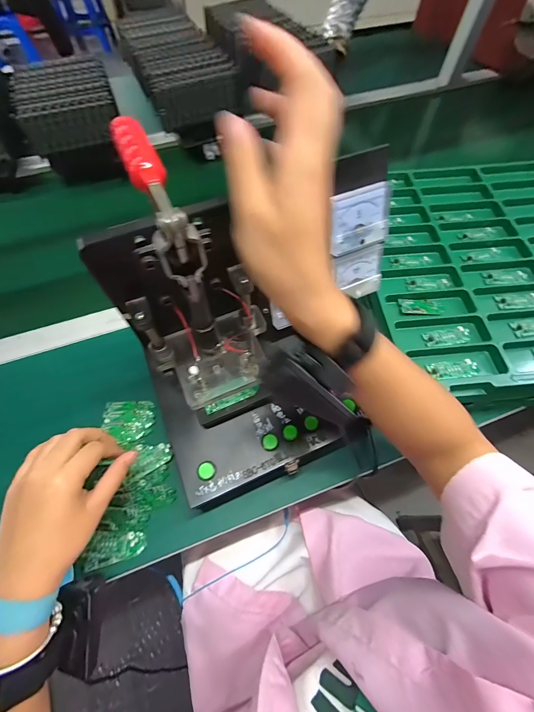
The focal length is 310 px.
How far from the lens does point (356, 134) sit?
1.19 m

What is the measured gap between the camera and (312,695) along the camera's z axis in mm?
244

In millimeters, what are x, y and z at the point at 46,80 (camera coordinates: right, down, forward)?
(-417, -521, 584)

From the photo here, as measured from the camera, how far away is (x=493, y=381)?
33.7 cm

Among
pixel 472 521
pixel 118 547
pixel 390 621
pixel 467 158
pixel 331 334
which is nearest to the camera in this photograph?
pixel 331 334

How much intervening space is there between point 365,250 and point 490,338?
18.9cm

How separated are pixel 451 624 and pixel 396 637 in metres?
0.05

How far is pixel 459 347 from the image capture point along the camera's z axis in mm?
375

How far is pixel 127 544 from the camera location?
323mm

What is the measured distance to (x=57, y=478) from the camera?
244mm

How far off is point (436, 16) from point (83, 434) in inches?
48.40

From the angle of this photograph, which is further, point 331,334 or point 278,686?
point 278,686

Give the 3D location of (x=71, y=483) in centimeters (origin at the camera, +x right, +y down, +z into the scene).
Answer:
(-15.8, 10.2, 24.9)

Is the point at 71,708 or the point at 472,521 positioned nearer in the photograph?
the point at 472,521

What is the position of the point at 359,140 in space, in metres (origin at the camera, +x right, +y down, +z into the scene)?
(0.357, -0.836, 1.197)

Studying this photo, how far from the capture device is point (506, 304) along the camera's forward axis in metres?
0.40

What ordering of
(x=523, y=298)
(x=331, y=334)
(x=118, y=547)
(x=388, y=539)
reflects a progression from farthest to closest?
(x=388, y=539)
(x=523, y=298)
(x=118, y=547)
(x=331, y=334)

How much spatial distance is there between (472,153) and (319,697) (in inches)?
55.12

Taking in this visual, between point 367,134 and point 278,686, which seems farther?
point 367,134

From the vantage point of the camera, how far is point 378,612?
0.27m

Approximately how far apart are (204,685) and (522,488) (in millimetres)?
440

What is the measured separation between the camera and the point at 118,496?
1.079ft

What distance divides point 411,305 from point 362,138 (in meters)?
1.11
